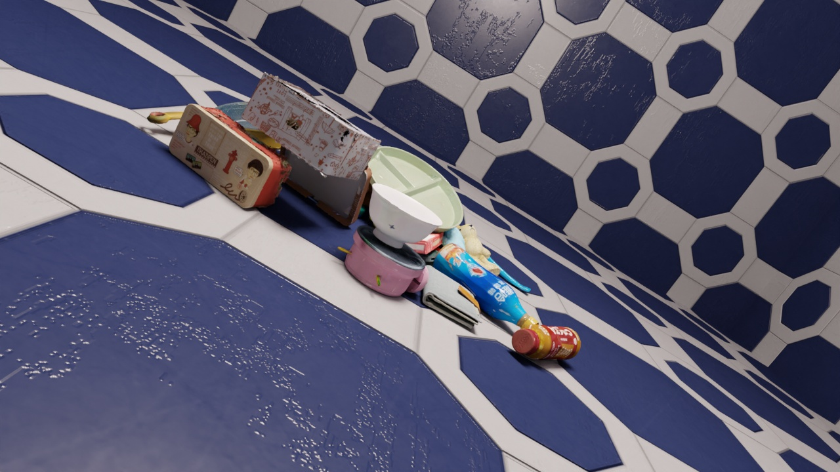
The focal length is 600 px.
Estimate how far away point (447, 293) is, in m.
0.969
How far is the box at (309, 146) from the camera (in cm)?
97.2
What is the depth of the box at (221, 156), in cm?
89.5
